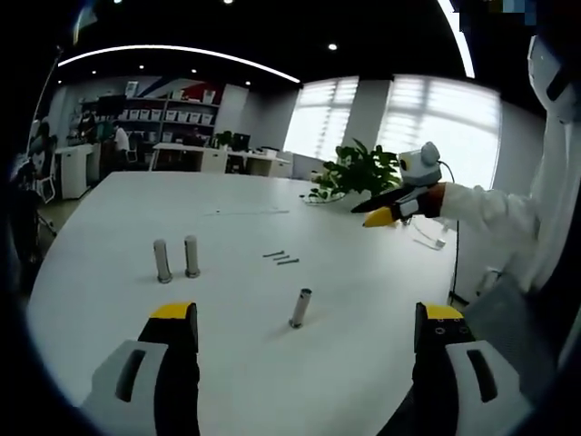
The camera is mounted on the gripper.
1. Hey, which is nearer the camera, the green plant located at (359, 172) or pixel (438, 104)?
green plant located at (359, 172)
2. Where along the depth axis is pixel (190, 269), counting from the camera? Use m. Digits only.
0.256
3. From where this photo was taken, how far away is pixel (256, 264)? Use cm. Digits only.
34.6
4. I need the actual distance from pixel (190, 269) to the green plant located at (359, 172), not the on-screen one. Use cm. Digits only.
81.0
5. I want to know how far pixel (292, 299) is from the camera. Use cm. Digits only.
28.7
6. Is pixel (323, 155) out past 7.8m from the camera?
No.
